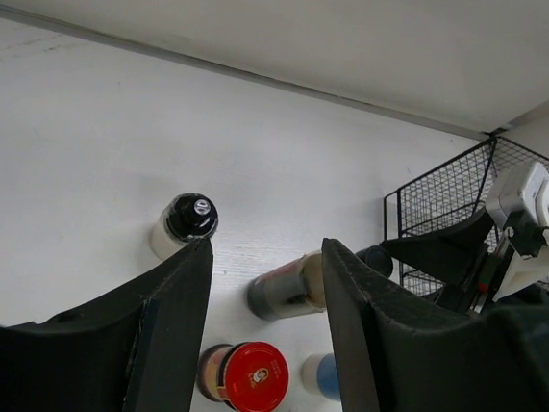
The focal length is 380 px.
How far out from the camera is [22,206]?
17.45 inches

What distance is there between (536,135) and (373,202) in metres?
0.519

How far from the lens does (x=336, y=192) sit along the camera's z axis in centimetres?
64.7

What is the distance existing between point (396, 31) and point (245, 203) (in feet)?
1.209

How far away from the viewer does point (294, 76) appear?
26.95 inches

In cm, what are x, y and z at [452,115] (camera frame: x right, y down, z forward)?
(40.4, -20.6, 84.0)

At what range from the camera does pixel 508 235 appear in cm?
21.9

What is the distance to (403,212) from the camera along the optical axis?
27.00 inches

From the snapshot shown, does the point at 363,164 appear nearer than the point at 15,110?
No

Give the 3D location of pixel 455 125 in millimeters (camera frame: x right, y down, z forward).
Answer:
(427, -190, 874)

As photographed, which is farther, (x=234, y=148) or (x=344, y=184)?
(x=344, y=184)

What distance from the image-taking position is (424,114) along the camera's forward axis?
0.828m

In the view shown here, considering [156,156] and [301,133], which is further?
[301,133]

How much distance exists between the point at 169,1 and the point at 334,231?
41.9cm

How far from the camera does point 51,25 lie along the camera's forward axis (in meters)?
0.534

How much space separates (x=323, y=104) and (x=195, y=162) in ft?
0.942

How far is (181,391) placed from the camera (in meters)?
0.103

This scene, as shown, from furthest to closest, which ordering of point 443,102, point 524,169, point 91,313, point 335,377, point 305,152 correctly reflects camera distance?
point 443,102 → point 305,152 → point 335,377 → point 524,169 → point 91,313

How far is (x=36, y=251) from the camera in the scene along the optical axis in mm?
433

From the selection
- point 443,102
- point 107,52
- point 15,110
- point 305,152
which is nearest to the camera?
point 15,110

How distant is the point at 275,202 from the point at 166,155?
0.578 feet

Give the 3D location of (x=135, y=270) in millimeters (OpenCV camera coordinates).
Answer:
(-173, 81, 470)

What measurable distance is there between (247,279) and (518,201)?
14.96 inches
